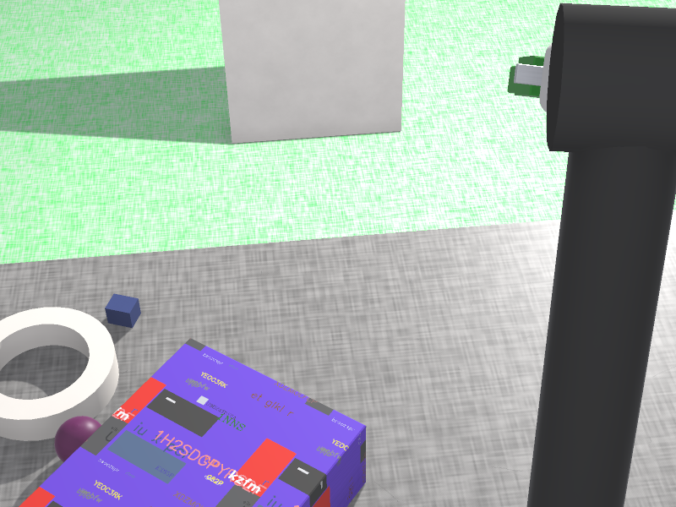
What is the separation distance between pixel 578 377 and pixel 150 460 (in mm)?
355

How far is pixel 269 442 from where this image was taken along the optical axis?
72.7 centimetres

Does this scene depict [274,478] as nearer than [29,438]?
Yes

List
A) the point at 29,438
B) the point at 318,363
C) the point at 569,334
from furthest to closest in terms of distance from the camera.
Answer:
the point at 318,363 > the point at 29,438 > the point at 569,334

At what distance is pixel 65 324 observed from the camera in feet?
2.831

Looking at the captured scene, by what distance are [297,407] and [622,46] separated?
42.0cm

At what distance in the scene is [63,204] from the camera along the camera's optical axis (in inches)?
82.77

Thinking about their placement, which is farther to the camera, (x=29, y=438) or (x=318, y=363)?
(x=318, y=363)

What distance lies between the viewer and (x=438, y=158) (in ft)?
7.198

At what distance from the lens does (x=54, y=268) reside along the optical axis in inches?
37.24

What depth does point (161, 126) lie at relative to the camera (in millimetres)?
2284

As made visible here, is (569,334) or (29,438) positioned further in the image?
(29,438)

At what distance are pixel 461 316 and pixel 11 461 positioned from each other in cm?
36.0

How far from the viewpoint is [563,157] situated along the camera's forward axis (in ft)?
7.189

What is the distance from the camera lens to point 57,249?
2010 millimetres

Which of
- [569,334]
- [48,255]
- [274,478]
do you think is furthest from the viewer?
[48,255]

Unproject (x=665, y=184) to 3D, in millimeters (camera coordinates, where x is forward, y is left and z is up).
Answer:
(411, -120, 25)

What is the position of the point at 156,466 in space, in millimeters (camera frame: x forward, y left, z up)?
(714, 116, -136)

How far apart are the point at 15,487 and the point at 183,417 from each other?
13.9 centimetres

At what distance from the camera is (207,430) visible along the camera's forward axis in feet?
2.410

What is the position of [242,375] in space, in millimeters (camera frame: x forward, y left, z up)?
(770, 66, -84)

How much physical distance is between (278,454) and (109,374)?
17.4 cm

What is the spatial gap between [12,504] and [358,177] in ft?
4.733
